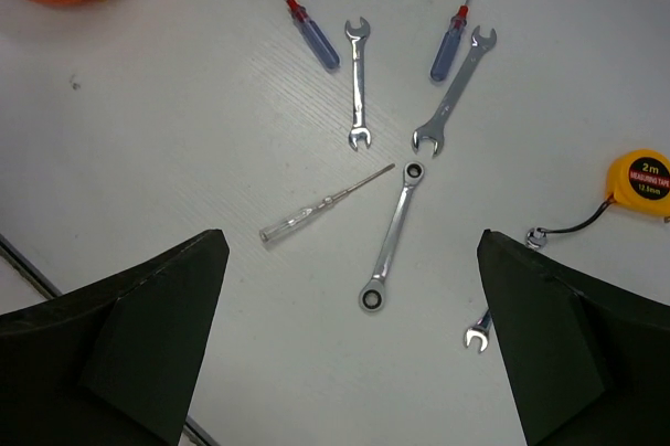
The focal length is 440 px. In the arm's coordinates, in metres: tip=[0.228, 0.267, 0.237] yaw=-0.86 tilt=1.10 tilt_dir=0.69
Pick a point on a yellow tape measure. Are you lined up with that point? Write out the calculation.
Yellow tape measure: at (642, 182)
Where the gripper would land if it went straight down: (345, 270)
Error right in the picture ≈ 0.263 m
Error up in the picture ≈ 0.074 m
Picture right, in the arm's axes = (cos(yaw), sin(yaw)) = (cos(-0.86), sin(-0.86)) = (0.652, -0.758)
Picture up, in the arm's axes = (-sin(yaw), cos(yaw)) = (0.758, 0.652)
Move = error right × picture right + error up × picture up = 0.263 × (0.652, -0.758) + 0.074 × (0.758, 0.652) = (0.228, -0.151) m
Goal = tip + move = (0.228, 0.267) + (0.228, -0.151) = (0.456, 0.116) m
Distance to move = √(0.228² + (-0.151)²) = 0.273 m
Lined up (within 0.02 m)? 0.273 ≥ 0.02, so no
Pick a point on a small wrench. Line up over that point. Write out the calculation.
Small wrench: at (477, 333)
Where the gripper would land if it went straight down: (345, 270)
Error right in the picture ≈ 0.111 m
Error up in the picture ≈ -0.053 m
Picture right, in the arm's axes = (cos(yaw), sin(yaw)) = (cos(-0.86), sin(-0.86)) = (0.652, -0.758)
Picture up, in the arm's axes = (-sin(yaw), cos(yaw)) = (0.758, 0.652)
Move = error right × picture right + error up × picture up = 0.111 × (0.652, -0.758) + (-0.053) × (0.758, 0.652) = (0.032, -0.119) m
Goal = tip + move = (0.228, 0.267) + (0.032, -0.119) = (0.260, 0.148) m
Distance to move = √(0.032² + (-0.119)²) = 0.123 m
Lined up already (within 0.02 m)? 0.123 ≥ 0.02, so no
